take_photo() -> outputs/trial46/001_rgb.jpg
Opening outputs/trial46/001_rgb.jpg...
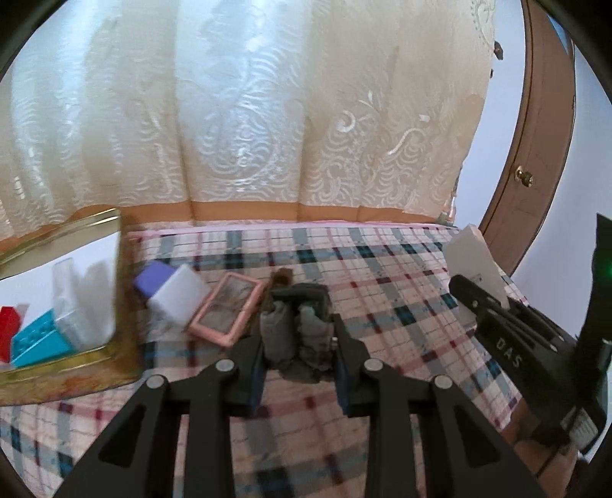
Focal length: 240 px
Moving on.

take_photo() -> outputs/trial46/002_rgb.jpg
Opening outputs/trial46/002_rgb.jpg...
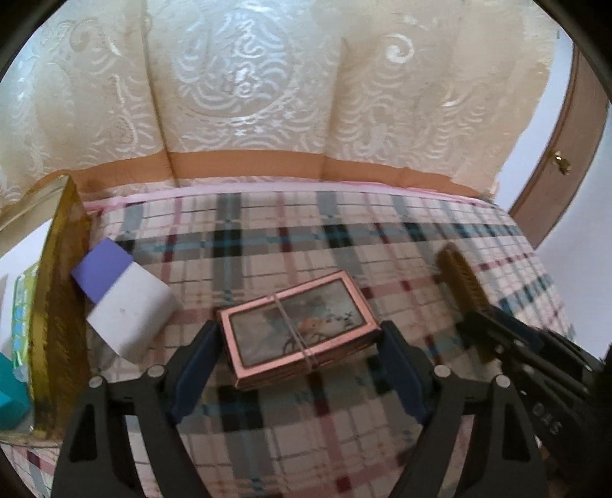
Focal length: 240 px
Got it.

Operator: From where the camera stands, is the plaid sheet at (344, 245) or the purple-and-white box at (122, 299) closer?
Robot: purple-and-white box
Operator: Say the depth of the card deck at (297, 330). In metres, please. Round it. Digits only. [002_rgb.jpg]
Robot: 0.10
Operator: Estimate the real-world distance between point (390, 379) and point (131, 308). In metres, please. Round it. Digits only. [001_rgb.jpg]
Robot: 0.20
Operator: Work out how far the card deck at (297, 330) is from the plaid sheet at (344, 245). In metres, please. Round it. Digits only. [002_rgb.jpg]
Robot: 0.09
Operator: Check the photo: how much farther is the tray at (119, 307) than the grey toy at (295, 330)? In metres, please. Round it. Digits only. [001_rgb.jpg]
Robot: 0.04
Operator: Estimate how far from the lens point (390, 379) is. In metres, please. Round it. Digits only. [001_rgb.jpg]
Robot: 0.07
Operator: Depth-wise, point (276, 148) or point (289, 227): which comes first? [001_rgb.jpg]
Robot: point (276, 148)
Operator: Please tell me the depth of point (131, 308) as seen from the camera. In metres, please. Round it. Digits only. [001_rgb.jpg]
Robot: 0.16
